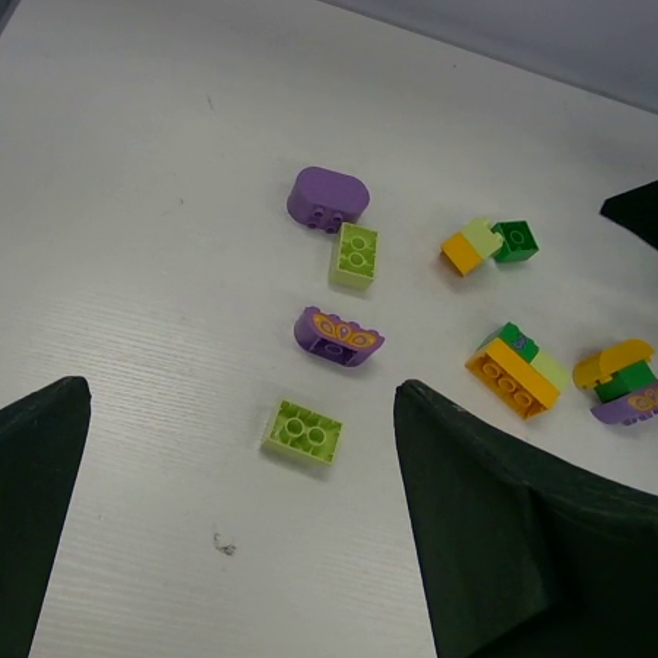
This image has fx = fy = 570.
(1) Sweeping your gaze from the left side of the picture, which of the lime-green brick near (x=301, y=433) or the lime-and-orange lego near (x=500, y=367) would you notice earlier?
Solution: the lime-green brick
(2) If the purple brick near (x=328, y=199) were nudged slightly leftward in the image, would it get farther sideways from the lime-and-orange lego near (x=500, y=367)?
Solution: yes
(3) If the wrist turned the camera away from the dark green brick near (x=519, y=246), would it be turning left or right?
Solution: left
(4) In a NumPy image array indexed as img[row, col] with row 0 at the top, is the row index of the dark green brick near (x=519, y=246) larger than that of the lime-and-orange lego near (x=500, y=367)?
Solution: no
